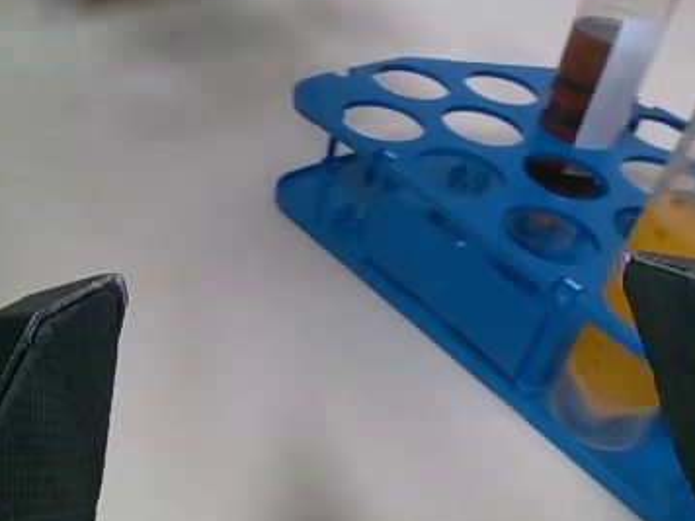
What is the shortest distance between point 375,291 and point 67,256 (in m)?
0.098

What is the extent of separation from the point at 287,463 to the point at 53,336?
12.5 centimetres

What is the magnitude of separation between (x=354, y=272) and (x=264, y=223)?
38 mm

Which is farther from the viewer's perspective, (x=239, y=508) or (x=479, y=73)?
(x=479, y=73)

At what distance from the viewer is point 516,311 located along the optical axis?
8.44 inches

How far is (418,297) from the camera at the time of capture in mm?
241

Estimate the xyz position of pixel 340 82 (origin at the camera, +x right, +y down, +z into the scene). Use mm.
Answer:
(-2, -60, 265)

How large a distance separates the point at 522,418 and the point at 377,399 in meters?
0.043

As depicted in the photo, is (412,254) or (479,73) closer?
(412,254)

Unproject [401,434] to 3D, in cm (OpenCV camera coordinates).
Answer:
(1.5, 4.7, 21.0)

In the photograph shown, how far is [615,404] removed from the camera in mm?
206

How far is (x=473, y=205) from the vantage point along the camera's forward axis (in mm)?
224

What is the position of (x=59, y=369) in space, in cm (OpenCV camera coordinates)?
(-2.9, 1.1, 7.8)

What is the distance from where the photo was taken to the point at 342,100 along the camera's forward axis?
0.843 ft

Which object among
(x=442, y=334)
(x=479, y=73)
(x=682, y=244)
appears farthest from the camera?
(x=479, y=73)

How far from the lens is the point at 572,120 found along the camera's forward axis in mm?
259

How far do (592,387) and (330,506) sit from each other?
0.253 ft

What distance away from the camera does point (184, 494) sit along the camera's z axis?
18.0cm

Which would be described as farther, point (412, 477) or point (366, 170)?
point (366, 170)

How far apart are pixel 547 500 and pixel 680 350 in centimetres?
12.4

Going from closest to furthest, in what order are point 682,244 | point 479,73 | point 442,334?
point 682,244, point 442,334, point 479,73

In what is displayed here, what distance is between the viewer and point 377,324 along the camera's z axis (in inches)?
9.57

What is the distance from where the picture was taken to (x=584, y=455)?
0.212m
